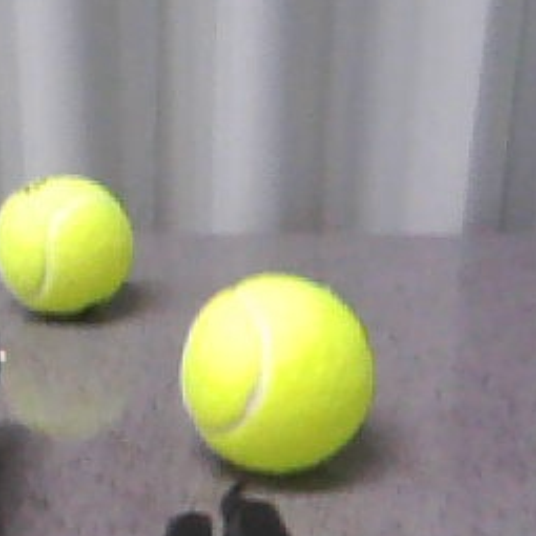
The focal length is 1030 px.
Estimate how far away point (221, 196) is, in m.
0.67
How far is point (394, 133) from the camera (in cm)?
66.3
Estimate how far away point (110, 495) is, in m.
0.35
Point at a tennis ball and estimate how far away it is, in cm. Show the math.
Pixel: (276, 366)
Edge pixels: (277, 274), (277, 471)
Apparent size = 471 − 274 = 197 px
True size ≈ 6.7 cm
Depth = focal length × true size ÷ apparent size = 1030 × 6.7 ÷ 197 = 35.0 cm
